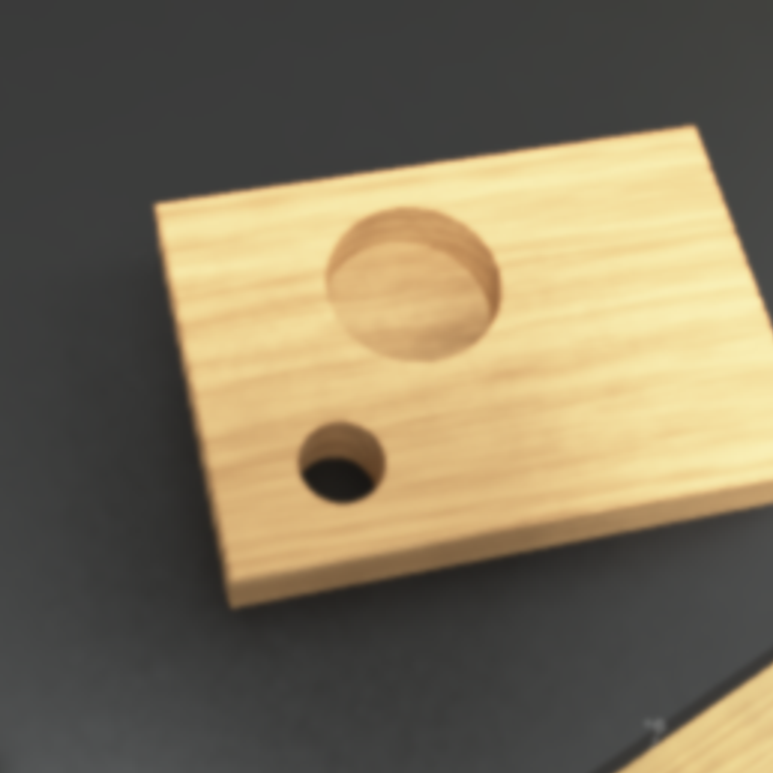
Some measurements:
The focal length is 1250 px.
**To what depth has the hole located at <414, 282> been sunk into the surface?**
9 mm

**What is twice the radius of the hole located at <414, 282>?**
24 mm

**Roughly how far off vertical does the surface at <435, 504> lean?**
90 deg

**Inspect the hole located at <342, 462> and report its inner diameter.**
11 mm

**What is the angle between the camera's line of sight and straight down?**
26 deg

